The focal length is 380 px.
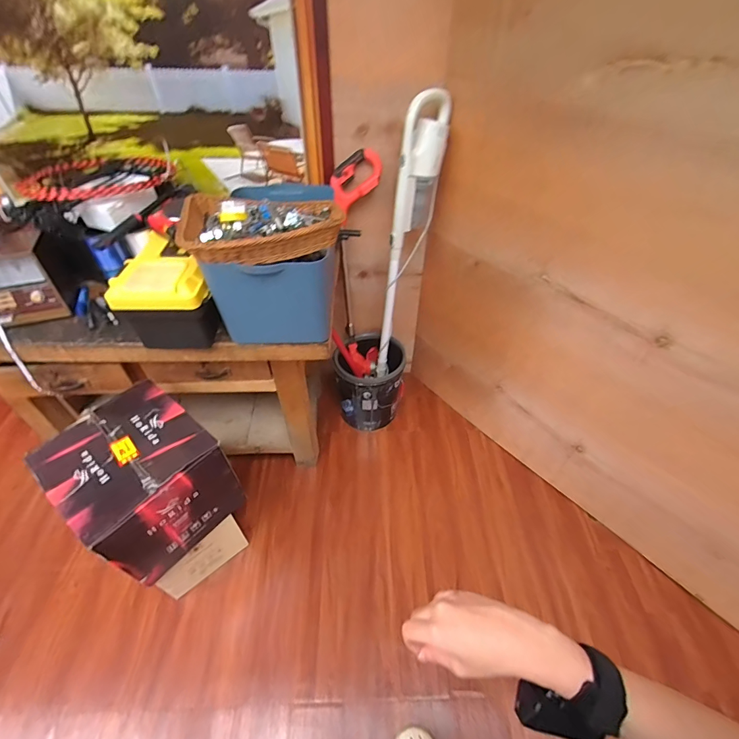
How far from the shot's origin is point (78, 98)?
1.112 metres

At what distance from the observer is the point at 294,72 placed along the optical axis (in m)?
1.077

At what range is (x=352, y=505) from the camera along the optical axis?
59.65 inches

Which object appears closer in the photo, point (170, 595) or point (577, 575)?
point (170, 595)

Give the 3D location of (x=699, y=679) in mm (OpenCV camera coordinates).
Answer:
(1045, 982, 1211)

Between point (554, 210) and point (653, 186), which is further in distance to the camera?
point (554, 210)

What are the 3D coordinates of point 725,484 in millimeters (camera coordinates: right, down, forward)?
(992, 320, 1065)

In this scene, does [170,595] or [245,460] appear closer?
[170,595]

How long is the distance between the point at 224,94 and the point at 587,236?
1.098 meters

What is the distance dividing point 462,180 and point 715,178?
2.080ft

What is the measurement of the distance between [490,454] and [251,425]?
102.8cm

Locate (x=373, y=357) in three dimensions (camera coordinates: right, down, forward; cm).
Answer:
(1.9, -5.0, 166.2)

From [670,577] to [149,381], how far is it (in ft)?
6.065

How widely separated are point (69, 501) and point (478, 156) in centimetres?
138.9

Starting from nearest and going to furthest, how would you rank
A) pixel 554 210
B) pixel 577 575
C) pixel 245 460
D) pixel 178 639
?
pixel 554 210 → pixel 178 639 → pixel 577 575 → pixel 245 460

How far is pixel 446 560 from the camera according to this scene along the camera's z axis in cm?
138.5

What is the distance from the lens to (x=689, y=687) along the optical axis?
1.209 m

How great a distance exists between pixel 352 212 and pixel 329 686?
1.532m

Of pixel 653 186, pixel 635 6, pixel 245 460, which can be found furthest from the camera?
pixel 245 460

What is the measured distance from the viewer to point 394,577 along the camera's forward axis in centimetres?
133.7

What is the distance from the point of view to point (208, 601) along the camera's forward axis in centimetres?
126.1

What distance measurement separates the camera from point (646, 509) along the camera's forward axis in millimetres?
1280

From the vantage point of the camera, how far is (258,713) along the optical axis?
3.481ft
